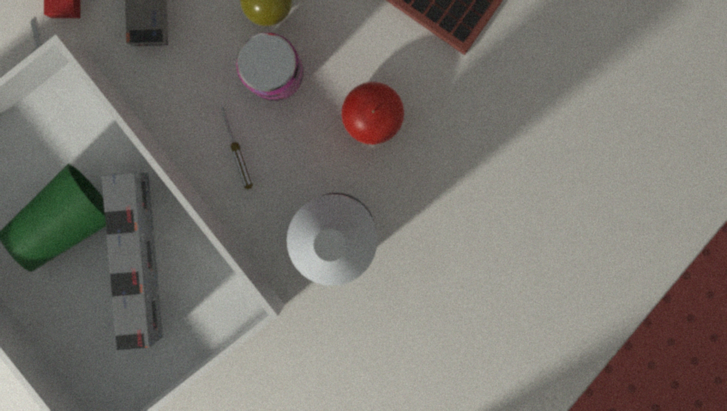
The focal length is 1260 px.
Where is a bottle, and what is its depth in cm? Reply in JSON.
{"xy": [333, 239], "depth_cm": 114.1}
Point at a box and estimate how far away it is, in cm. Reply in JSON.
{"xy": [132, 259], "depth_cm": 136.0}
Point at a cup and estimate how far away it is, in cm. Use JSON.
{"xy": [54, 220], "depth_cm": 137.2}
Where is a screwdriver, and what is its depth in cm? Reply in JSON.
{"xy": [239, 158], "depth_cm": 143.9}
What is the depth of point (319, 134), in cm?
144.9
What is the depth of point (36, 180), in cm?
144.8
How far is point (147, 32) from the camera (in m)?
1.407
